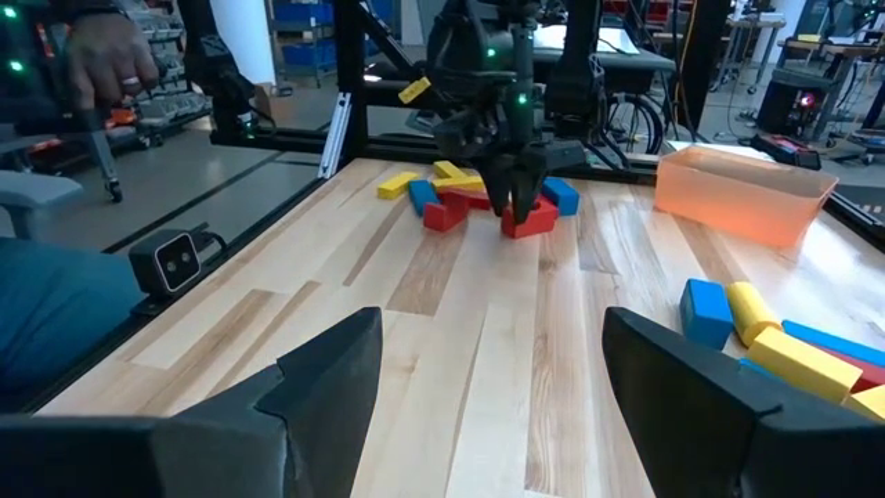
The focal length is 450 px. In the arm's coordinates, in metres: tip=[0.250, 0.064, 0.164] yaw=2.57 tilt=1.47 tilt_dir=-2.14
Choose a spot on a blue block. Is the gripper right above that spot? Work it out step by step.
Blue block: at (705, 310)
Where the gripper would land: below the picture
Offset right in the picture ≈ 0.199 m
Offset up in the picture ≈ 0.212 m
Picture right, in the arm's axes = (cos(yaw), sin(yaw)) = (cos(2.57), sin(2.57)) = (-0.841, 0.541)
Picture up, in the arm's axes = (-sin(yaw), cos(yaw)) = (-0.541, -0.841)
Move = offset right * picture right + offset up * picture up = 0.199 * (-0.841, 0.541) + 0.212 * (-0.541, -0.841) = (-0.282, -0.071) m
New position = tip + move = (0.250, 0.064) + (-0.282, -0.071) = (-0.032, -0.007) m
Length of the move = sqrt((-0.282)^2 + (-0.071)^2) = 0.291 m
Lined up (within 0.02 m)? 0.291 >= 0.02, so no
